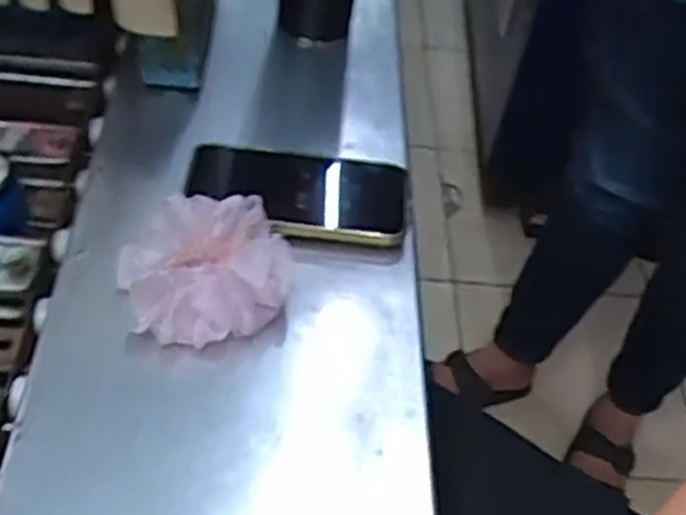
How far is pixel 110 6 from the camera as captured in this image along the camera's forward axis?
0.617m

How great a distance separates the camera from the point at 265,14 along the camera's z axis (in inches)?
30.24

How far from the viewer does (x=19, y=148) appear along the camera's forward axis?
0.672 metres

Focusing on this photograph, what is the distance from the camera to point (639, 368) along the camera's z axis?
1236 mm

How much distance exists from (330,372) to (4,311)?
23.5 cm

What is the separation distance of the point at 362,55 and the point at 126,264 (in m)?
0.334

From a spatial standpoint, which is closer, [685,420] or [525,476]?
[525,476]

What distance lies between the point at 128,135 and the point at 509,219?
1116mm

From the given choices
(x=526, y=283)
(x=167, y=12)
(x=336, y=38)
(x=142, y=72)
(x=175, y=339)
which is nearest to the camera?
(x=175, y=339)

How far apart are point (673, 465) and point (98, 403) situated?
1.161 m

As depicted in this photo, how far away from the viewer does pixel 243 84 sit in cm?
80.5

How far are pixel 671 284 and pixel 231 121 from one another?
0.622m

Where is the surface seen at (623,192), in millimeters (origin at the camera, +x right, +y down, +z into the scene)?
(344, -79, 1032)

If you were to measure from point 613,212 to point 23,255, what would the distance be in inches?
29.92

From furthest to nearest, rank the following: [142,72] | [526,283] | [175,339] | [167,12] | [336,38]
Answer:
[526,283], [336,38], [142,72], [167,12], [175,339]

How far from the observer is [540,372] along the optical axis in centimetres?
140.6

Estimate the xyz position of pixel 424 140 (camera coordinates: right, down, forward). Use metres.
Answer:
(0.184, -0.264, 1.893)

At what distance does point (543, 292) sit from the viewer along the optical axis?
131.1 cm

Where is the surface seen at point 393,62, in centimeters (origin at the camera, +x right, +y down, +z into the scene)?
(4.8, -18.5, 79.6)

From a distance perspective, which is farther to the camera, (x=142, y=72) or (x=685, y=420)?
(x=685, y=420)

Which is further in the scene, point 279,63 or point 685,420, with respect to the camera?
point 685,420

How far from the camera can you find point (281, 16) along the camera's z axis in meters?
0.749

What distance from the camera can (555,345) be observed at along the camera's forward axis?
1.408 metres
